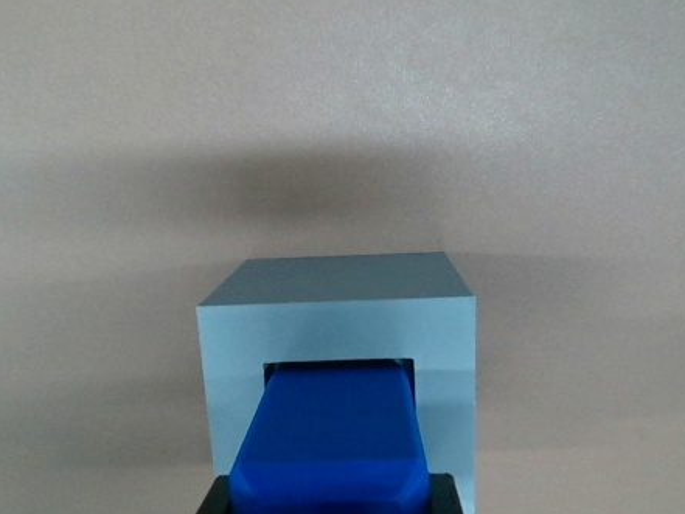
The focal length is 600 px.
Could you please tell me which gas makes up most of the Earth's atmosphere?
Nitrogen makes up most of the Earth's atmosphere.

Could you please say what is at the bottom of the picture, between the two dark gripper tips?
It is a smooth, bright blue block-like piece.

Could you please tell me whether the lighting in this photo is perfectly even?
No, the lighting is uneven, with soft shadows falling across the background surface.

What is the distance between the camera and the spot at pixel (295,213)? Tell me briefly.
Close to 267 mm.

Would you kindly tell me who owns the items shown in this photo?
I'm sorry, but the photo doesn't show who owns them, so I can't tell.

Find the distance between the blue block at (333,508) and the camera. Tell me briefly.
Maybe 131 mm.

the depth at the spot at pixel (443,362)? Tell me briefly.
Approximately 193 mm.

